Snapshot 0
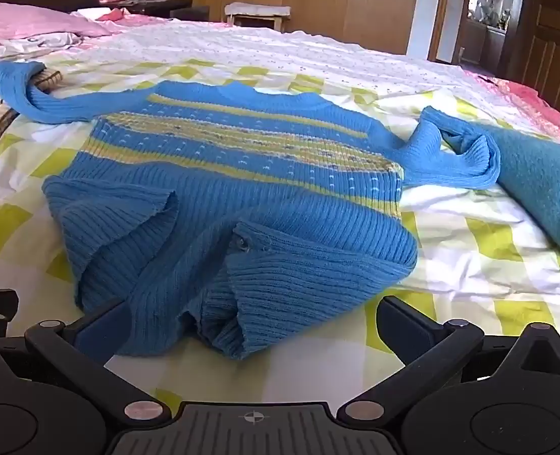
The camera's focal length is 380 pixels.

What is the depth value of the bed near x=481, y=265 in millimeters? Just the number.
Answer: 287
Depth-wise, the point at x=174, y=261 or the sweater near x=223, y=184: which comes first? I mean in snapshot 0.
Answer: point at x=174, y=261
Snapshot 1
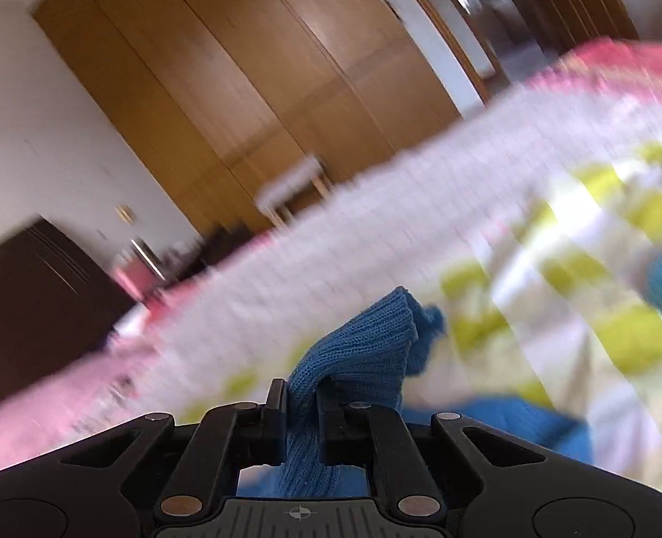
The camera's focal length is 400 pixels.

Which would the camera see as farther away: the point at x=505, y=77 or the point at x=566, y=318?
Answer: point at x=505, y=77
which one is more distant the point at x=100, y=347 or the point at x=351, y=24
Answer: point at x=351, y=24
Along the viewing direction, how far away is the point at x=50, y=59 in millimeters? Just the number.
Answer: 1803
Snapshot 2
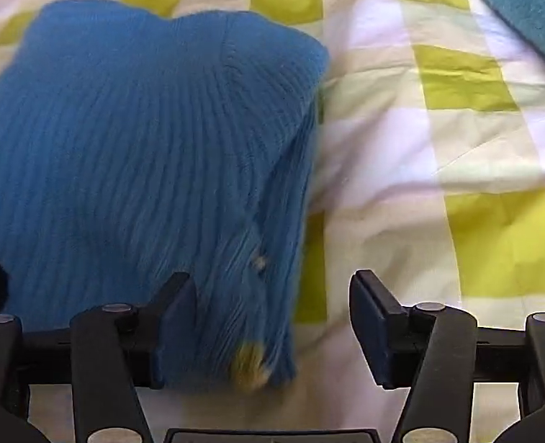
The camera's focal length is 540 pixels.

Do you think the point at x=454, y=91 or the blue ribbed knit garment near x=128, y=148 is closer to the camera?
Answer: blue ribbed knit garment near x=128, y=148
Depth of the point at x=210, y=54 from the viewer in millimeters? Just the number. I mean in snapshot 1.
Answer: 1909
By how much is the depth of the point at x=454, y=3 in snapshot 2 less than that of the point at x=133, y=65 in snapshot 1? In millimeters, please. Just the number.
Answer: 1606
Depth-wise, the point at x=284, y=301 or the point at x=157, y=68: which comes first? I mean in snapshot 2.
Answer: point at x=284, y=301
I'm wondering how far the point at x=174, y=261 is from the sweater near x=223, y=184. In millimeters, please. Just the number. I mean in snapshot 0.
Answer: 81
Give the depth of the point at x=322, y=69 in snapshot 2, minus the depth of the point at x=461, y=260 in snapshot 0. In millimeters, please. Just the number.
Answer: -39
